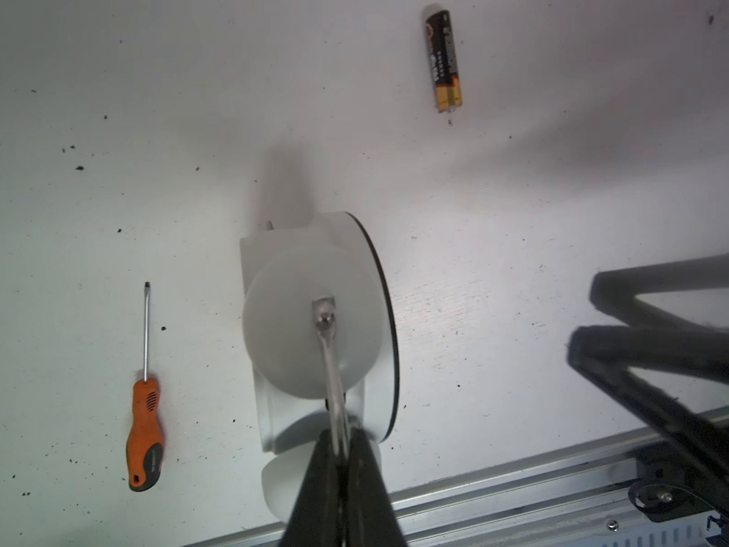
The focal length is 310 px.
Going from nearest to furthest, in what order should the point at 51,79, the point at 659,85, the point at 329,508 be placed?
the point at 329,508, the point at 51,79, the point at 659,85

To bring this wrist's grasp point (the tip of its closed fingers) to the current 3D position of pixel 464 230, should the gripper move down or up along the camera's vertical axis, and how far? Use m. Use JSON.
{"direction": "up", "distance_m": 0.078}

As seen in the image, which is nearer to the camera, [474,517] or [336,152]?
[336,152]

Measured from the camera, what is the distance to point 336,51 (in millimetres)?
189

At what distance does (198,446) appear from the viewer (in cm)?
25.4

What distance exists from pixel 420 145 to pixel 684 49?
0.17 meters

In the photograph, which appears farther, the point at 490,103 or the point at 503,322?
the point at 503,322

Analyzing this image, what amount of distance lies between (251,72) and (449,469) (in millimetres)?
327

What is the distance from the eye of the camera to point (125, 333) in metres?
0.23

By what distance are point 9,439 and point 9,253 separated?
15.6 centimetres

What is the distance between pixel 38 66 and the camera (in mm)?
178

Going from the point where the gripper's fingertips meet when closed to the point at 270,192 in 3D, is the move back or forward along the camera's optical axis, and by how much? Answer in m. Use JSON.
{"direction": "forward", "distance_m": 0.111}

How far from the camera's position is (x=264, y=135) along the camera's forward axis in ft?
0.65

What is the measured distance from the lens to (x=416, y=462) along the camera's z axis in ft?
0.89

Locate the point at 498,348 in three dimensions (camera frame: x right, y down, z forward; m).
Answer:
(0.104, 0.055, 0.249)

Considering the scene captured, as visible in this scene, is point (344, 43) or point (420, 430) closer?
point (344, 43)

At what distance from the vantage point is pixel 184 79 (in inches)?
7.33

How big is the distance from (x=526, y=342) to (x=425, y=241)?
11.3 cm

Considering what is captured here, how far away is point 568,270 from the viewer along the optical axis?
0.774 feet

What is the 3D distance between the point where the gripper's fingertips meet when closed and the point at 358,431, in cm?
0.6

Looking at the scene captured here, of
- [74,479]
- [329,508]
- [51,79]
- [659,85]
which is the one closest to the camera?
[329,508]

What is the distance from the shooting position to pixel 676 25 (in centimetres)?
20.0

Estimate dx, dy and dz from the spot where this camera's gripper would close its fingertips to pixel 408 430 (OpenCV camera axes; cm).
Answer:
(4.2, 7.4, 16.7)

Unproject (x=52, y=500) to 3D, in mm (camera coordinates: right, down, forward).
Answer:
(-280, 191, 259)

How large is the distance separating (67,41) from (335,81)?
6.58 inches

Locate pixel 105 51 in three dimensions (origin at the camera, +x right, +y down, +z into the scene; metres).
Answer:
(-0.161, -0.130, 0.179)

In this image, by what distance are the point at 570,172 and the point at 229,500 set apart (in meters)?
0.37
